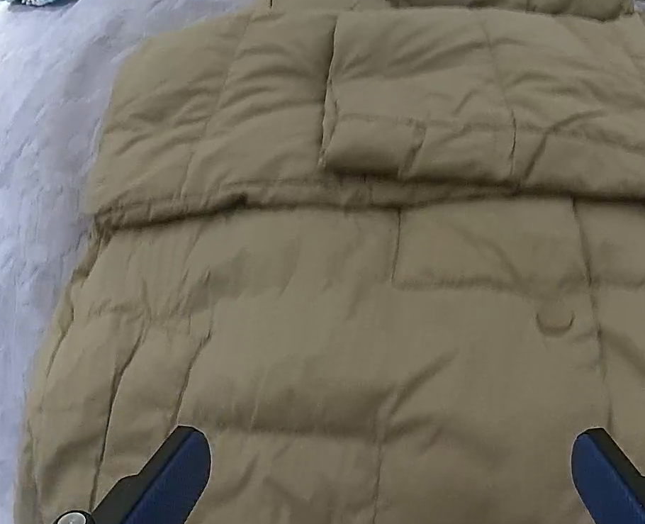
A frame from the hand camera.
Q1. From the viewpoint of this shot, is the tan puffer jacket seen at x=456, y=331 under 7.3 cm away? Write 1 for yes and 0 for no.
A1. 0

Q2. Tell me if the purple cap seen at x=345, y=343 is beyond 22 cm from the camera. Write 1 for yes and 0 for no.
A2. I can't see the purple cap here.

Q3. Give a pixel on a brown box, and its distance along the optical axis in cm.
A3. I can't see the brown box here.

